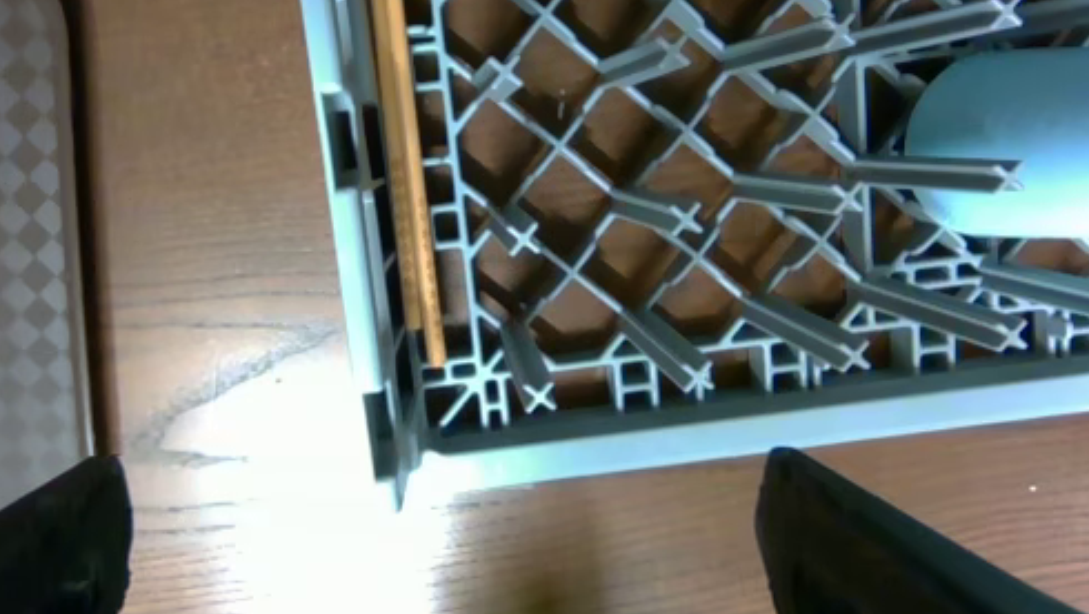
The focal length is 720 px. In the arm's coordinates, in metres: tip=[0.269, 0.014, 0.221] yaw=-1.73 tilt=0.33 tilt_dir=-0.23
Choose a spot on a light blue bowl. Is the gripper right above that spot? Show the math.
Light blue bowl: at (1052, 132)
Going straight down, the gripper lands at: (431, 283)
Offset right in the image ~ 0.202 m
Offset up in the image ~ 0.061 m
Image right, in the arm's axes = (cos(yaw), sin(yaw)) = (cos(-1.73), sin(-1.73)) = (-0.159, -0.987)
Image up, in the arm's axes = (-sin(yaw), cos(yaw)) = (0.987, -0.159)
Move = offset right * image right + offset up * image up = 0.202 * (-0.159, -0.987) + 0.061 * (0.987, -0.159) = (0.028, -0.209) m
New position = tip + move = (0.269, 0.014) + (0.028, -0.209) = (0.297, -0.195) m
Distance to move = sqrt(0.028**2 + (-0.209)**2) = 0.211 m
Lined up (within 0.02 m)? 0.211 >= 0.02, so no
